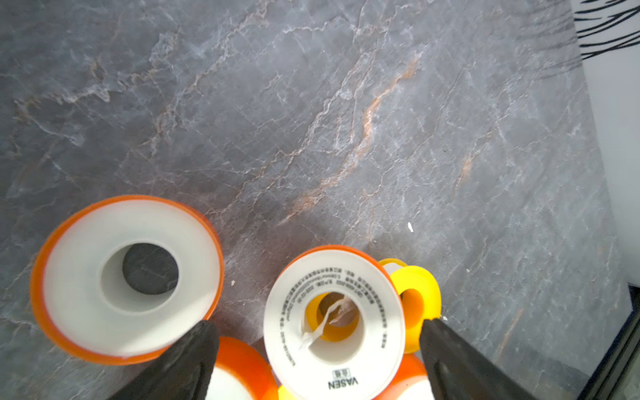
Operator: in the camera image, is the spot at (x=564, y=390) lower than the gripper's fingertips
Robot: Yes.
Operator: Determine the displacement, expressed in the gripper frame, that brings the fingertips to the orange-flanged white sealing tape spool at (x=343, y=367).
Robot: Right 1.2 centimetres; down 2.1 centimetres; back 0.3 centimetres.
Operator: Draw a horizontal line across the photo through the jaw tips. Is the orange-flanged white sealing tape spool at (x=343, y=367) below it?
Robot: Yes.
